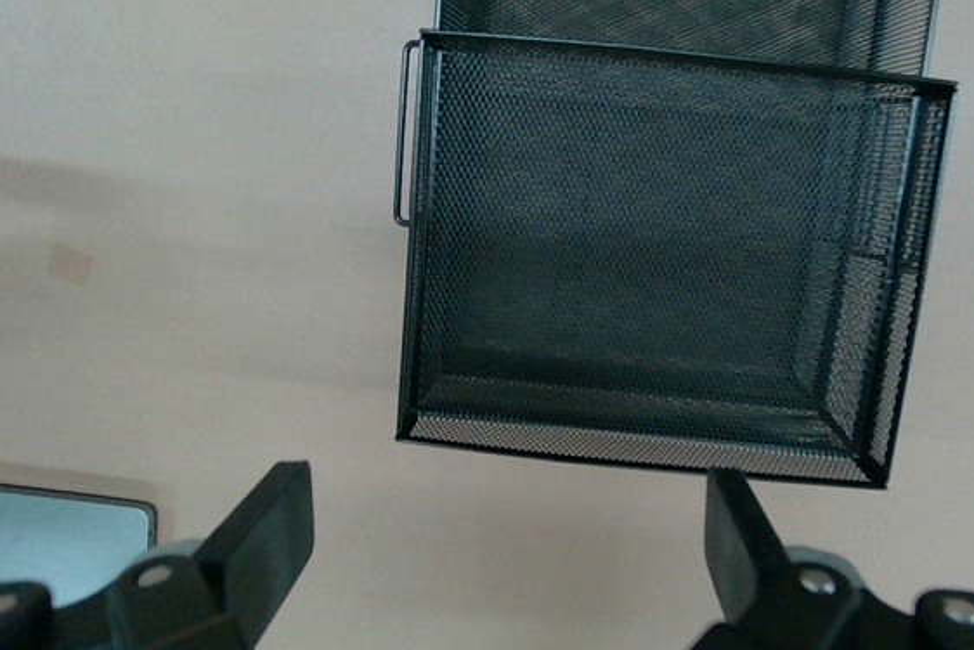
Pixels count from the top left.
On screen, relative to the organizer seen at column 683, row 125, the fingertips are lower.
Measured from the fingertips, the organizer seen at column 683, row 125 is 33.5 cm away.
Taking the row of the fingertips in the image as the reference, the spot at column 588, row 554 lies below it.
